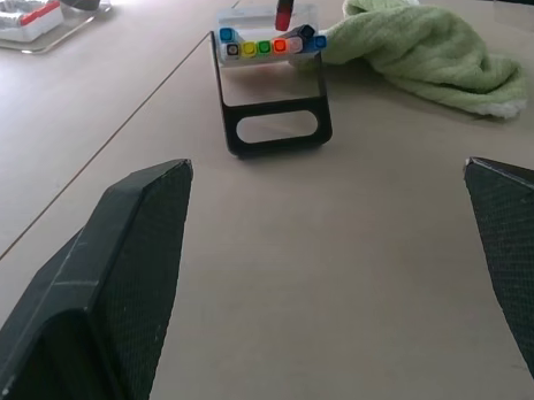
Depth to the pale-green cloth, please.
A. 83.8 centimeters B. 38.3 centimeters
B
How long is the pale-green cloth, as best you can tell?
A. 8.7 centimeters B. 15.9 centimeters C. 4.8 centimeters
B
